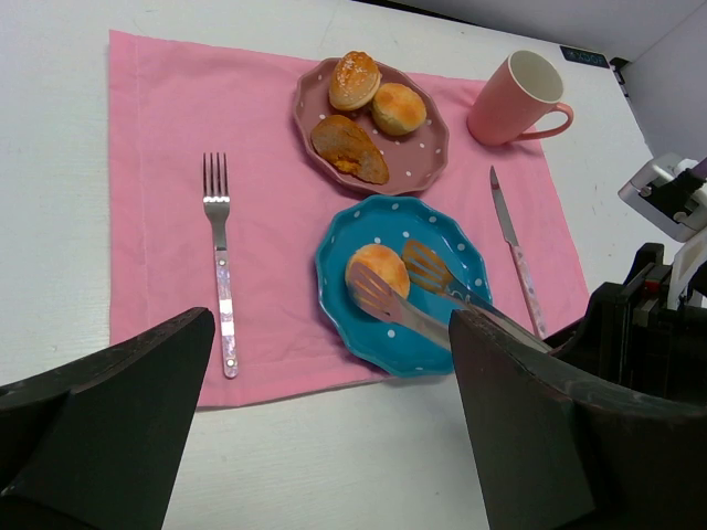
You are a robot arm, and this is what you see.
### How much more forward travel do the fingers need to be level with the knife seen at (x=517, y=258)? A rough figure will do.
26 centimeters

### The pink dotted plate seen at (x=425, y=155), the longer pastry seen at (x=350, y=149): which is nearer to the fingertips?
the longer pastry

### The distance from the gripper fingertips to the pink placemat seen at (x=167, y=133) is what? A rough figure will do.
37 centimeters

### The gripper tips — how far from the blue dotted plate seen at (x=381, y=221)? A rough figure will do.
33 centimeters

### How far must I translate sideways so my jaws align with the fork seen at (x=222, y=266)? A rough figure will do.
11 centimeters to the left

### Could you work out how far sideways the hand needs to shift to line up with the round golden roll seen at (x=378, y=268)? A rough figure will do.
4 centimeters to the right

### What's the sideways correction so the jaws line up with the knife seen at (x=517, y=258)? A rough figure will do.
21 centimeters to the right

